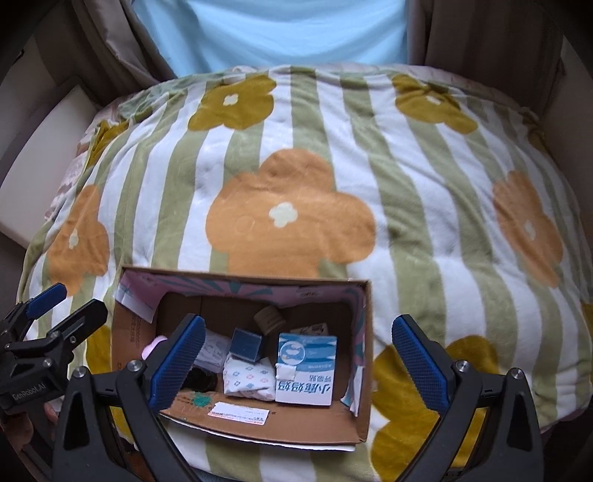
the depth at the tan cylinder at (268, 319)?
about 0.277 m

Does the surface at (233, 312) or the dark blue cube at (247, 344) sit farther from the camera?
the surface at (233, 312)

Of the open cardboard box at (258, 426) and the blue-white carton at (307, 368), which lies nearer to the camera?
the open cardboard box

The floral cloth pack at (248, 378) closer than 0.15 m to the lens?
nope

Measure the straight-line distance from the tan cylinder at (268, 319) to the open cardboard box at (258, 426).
about 0.134 m

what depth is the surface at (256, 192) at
about 0.391 m

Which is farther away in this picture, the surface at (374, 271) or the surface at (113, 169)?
the surface at (113, 169)

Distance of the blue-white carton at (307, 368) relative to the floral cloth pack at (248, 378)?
about 0.073 m

